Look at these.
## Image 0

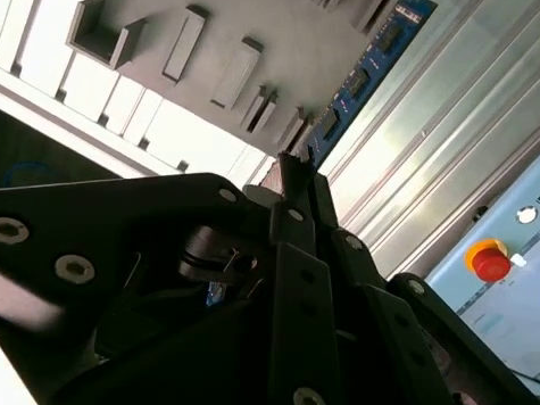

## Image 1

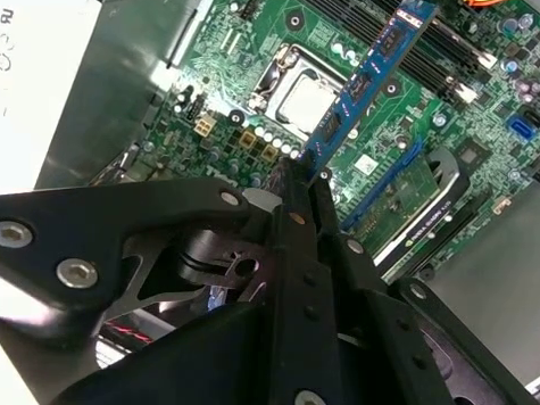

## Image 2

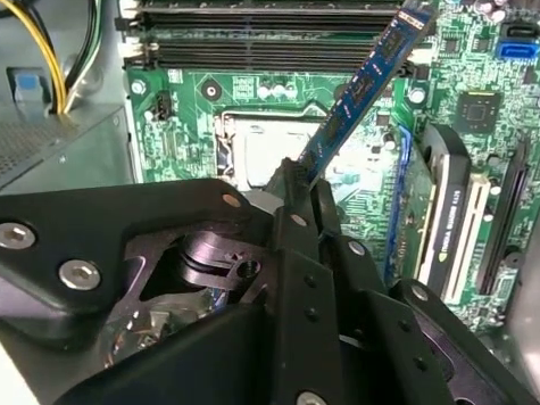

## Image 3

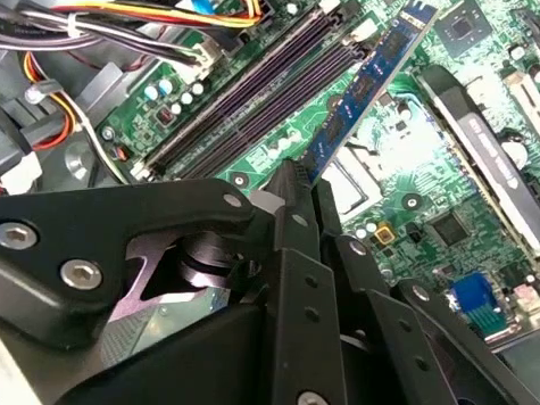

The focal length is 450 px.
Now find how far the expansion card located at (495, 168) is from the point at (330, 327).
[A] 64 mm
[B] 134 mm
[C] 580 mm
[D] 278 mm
[B]
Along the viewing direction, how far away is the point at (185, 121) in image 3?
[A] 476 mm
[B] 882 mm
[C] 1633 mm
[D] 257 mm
[D]
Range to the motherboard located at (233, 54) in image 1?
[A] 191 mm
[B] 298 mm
[B]
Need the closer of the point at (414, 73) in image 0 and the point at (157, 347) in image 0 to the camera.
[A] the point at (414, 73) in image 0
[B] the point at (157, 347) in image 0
[B]
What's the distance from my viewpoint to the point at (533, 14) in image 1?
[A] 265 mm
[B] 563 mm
[A]
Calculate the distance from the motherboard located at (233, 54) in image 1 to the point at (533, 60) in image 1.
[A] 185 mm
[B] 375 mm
[A]
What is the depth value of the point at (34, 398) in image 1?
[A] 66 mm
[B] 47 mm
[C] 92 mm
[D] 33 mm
[A]
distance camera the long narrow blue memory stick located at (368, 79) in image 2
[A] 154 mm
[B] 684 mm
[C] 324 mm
[A]
